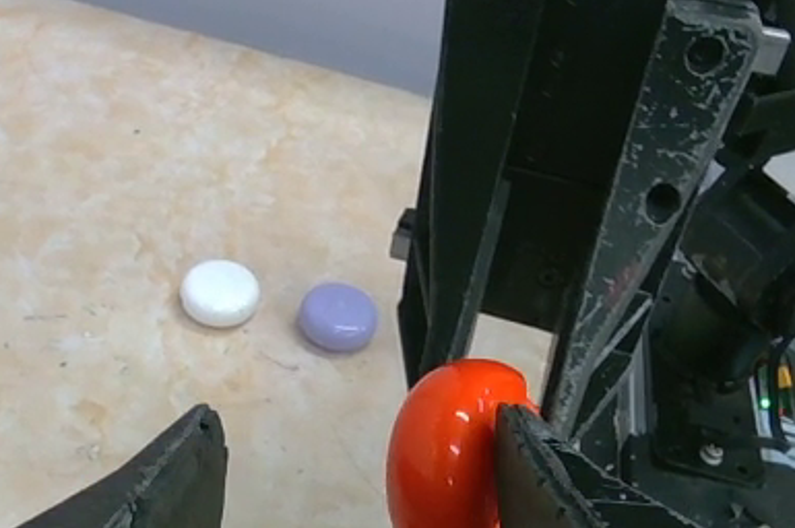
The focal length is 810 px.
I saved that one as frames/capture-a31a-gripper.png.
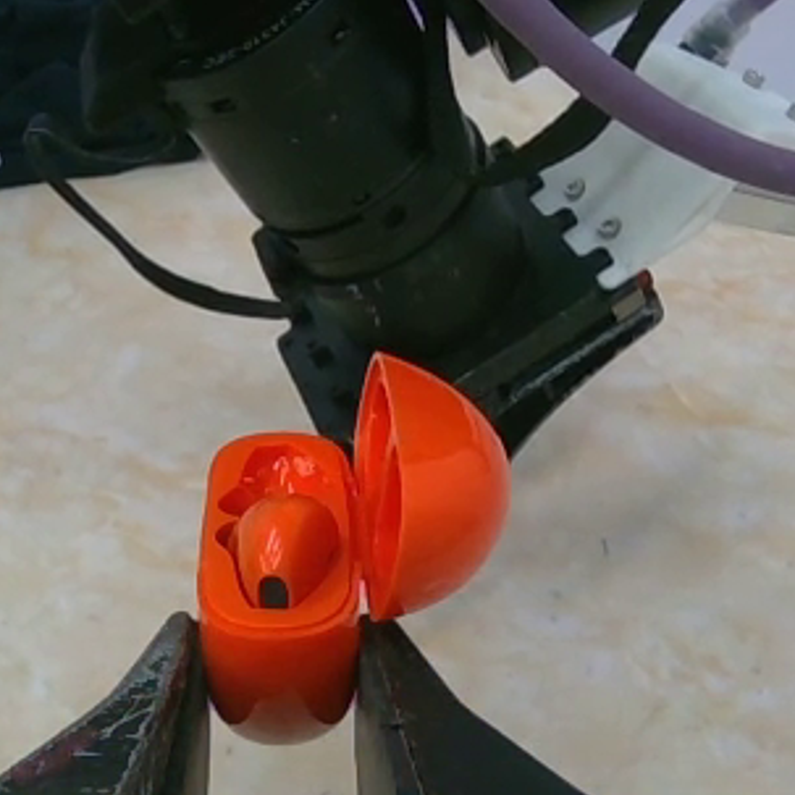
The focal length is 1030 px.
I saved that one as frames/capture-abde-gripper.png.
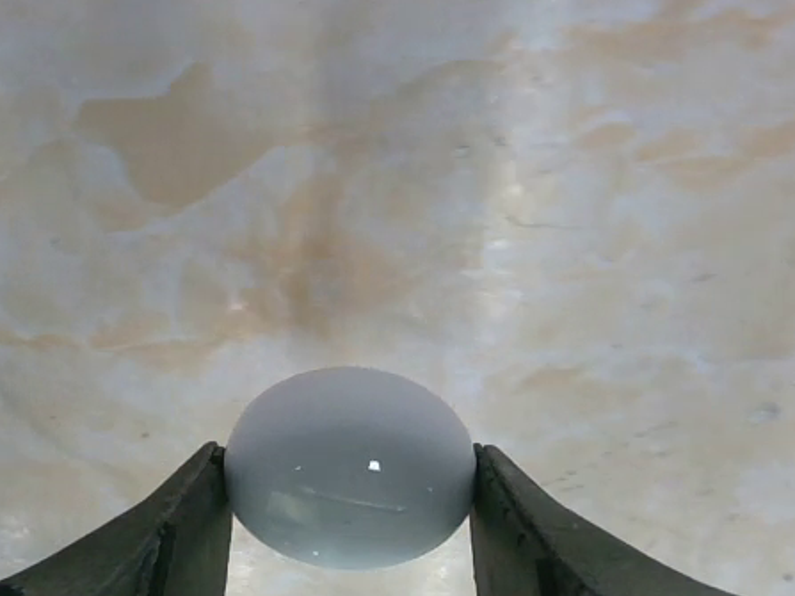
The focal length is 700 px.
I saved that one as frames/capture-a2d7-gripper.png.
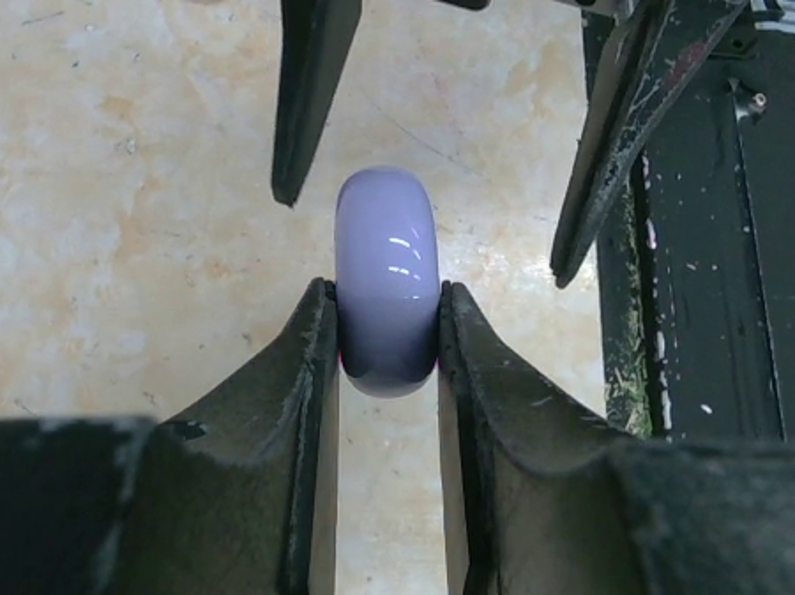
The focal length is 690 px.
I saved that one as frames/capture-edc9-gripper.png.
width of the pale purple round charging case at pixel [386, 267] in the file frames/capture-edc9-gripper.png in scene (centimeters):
2.0
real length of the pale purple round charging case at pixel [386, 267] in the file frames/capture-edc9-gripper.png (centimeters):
4.7
